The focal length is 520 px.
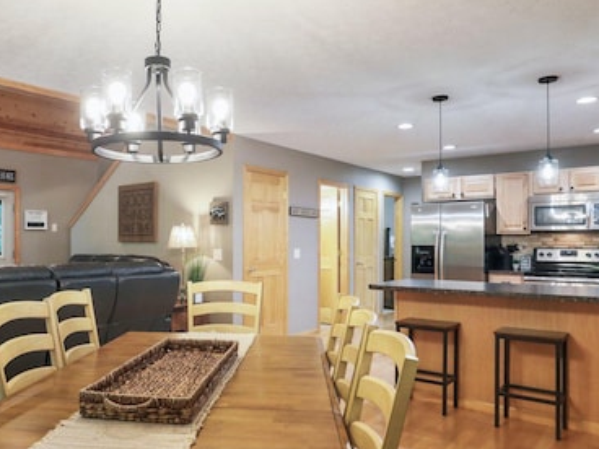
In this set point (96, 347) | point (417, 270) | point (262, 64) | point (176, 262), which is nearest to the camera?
point (96, 347)

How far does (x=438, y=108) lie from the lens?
16.3ft

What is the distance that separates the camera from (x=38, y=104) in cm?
653

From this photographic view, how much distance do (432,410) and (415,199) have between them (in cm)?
646

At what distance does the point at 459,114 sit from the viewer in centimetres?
525

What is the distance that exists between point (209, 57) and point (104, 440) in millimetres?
2785

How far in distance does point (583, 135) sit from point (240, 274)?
4.20 m

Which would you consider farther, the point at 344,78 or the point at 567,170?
the point at 567,170

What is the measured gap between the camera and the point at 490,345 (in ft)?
13.4

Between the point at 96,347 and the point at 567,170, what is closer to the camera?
the point at 96,347

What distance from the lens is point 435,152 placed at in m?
7.33

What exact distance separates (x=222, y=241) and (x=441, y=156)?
3576 millimetres

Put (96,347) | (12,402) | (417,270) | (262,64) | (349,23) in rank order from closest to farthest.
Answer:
1. (12,402)
2. (96,347)
3. (349,23)
4. (262,64)
5. (417,270)

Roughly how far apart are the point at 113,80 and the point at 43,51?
135 cm

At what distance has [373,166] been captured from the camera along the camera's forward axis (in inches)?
343

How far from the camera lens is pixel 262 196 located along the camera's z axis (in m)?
6.28

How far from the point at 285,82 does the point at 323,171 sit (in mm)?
3566

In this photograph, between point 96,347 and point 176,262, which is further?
point 176,262

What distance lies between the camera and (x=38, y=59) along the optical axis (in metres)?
3.34

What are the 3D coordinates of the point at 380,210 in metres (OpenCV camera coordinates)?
(1.35, -0.23, 9.38)

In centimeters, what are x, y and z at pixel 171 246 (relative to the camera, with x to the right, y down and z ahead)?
(-148, 25, 582)

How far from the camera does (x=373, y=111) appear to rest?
502 centimetres

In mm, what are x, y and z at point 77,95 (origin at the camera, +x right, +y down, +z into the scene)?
(-1925, -1122, 4283)
